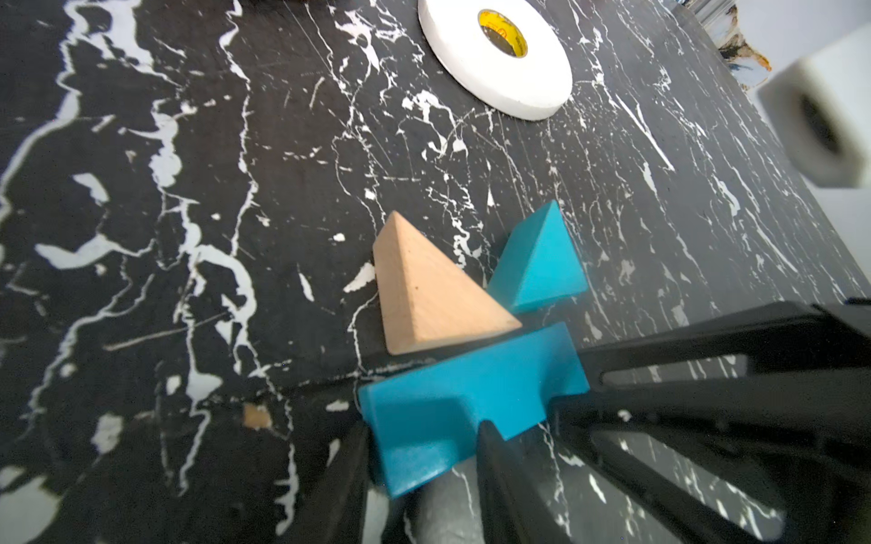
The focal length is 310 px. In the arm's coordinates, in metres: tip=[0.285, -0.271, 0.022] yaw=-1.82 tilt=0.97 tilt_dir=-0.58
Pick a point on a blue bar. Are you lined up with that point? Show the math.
Blue bar: pixel (475, 386)
Spot straight below the gripper: (426, 436)
Error right in the image: about 0.011 m
Error up in the image: about 0.013 m
Image right, in the arm's axes = (cos(yaw), sin(yaw)) = (cos(-1.82), sin(-1.82)) = (-0.247, -0.969)
Image up, in the arm's axes = (-sin(yaw), cos(yaw)) = (0.969, -0.247)
Move = error right * image right + error up * image up = 0.011 * (-0.247, -0.969) + 0.013 * (0.969, -0.247) = (0.010, -0.014) m
New position = tip + move = (0.285, -0.271) + (0.010, -0.014) = (0.295, -0.285) m
Distance to move = sqrt(0.010^2 + (-0.014)^2) = 0.017 m
Lined up (within 0.02 m)? 0.017 < 0.02, so yes
